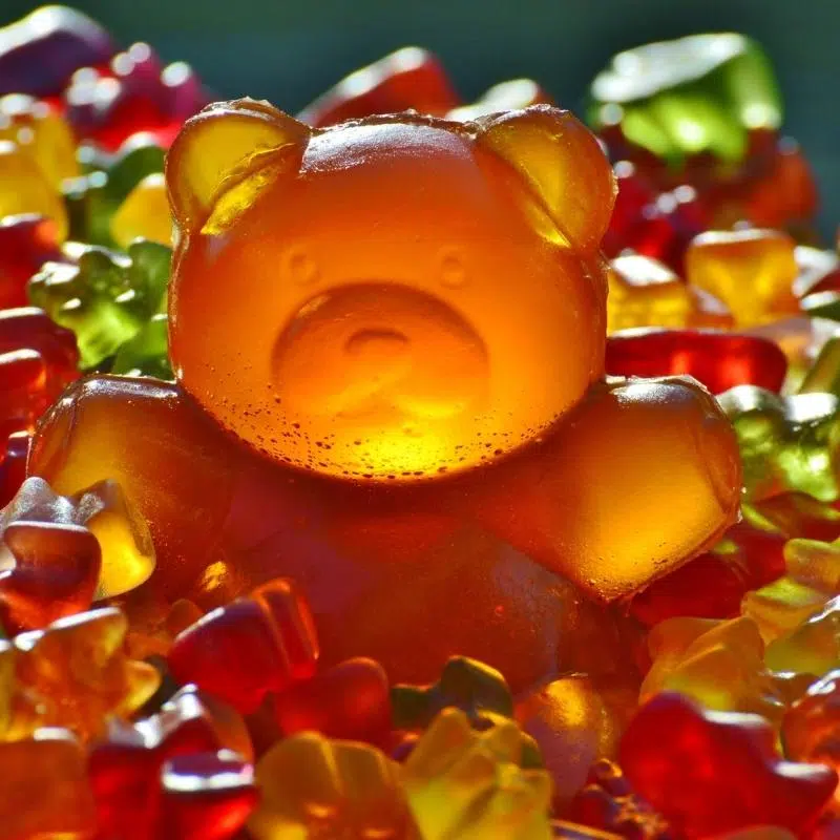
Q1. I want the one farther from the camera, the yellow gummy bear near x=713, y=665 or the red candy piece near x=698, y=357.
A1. The red candy piece lies farther out.

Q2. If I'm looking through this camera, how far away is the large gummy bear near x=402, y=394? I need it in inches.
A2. Roughly 7.0 inches.

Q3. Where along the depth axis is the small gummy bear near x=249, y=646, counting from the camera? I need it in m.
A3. Approximately 0.173 metres.

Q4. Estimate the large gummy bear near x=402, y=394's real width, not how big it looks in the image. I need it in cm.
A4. 4.8 centimetres, roughly.

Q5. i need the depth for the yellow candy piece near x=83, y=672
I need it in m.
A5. It's roughly 0.170 metres from the lens.

